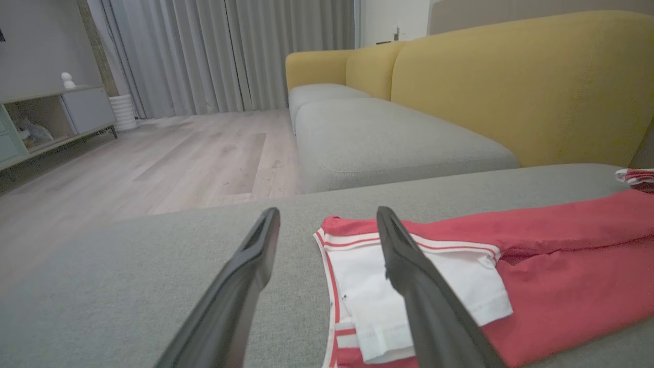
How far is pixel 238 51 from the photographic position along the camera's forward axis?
306.2 cm

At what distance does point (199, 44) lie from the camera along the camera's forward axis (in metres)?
2.954

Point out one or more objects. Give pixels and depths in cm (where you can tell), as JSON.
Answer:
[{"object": "yellow sofa backrest", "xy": [511, 87], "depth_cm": 69.9}, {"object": "white sleeve", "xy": [459, 286]}]

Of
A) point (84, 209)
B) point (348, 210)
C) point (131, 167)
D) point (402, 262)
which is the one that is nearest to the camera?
point (402, 262)

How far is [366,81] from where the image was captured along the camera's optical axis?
1.927m

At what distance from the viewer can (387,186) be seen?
425 millimetres

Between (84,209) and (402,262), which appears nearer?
(402,262)

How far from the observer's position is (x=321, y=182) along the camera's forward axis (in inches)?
24.44

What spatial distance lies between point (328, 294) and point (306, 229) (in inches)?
4.08

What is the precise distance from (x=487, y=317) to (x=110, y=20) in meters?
4.132

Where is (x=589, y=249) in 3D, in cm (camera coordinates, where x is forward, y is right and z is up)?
(23.2, 25.8, -5.4)

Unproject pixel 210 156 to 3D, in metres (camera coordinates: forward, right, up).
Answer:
(1.736, -0.817, 0.271)

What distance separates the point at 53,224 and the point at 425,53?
5.995 ft

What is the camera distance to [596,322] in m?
0.168

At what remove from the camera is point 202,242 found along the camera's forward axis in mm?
302

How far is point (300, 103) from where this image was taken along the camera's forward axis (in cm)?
163.2

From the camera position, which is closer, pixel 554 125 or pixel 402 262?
pixel 402 262

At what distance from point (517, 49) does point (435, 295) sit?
2.958 ft
